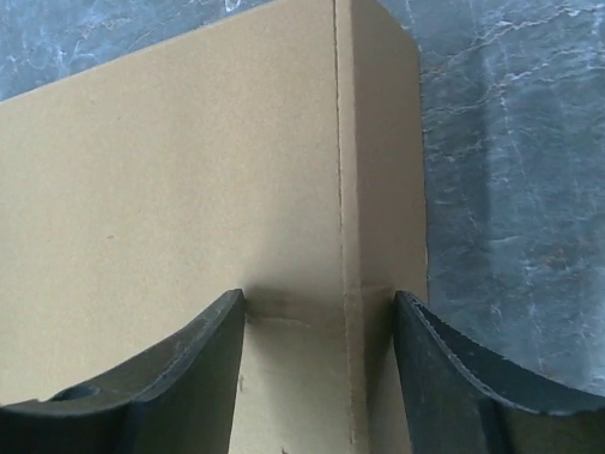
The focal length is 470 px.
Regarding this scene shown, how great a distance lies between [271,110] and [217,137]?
0.023m

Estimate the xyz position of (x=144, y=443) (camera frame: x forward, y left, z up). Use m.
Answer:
(0.062, 0.021, -0.029)

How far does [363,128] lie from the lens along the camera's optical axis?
13.6 cm

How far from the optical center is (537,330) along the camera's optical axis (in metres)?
0.156

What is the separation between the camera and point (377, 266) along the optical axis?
139 millimetres

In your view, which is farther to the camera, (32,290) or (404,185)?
(32,290)

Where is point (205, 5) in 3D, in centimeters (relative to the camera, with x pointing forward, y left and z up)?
(24.3, 4.9, 11.3)

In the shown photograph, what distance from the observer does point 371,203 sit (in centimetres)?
13.8

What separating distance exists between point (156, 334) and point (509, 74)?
0.520ft

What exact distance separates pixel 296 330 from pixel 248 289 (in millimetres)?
22

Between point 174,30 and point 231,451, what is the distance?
21.0 centimetres

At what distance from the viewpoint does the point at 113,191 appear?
0.185m

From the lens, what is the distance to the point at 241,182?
0.152 m

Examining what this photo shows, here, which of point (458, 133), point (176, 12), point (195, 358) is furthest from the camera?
point (176, 12)

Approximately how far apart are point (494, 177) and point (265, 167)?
82mm

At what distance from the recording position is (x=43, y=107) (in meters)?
0.210

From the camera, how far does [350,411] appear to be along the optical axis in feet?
0.430

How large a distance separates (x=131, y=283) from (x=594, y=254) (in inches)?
6.48

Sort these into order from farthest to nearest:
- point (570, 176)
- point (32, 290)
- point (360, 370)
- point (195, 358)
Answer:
point (32, 290)
point (570, 176)
point (360, 370)
point (195, 358)

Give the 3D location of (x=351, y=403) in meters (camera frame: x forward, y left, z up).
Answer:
(0.131, -0.014, -0.050)

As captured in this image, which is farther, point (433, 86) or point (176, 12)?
point (176, 12)

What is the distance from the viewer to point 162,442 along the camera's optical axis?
69 millimetres

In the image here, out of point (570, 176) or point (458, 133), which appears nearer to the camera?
point (570, 176)
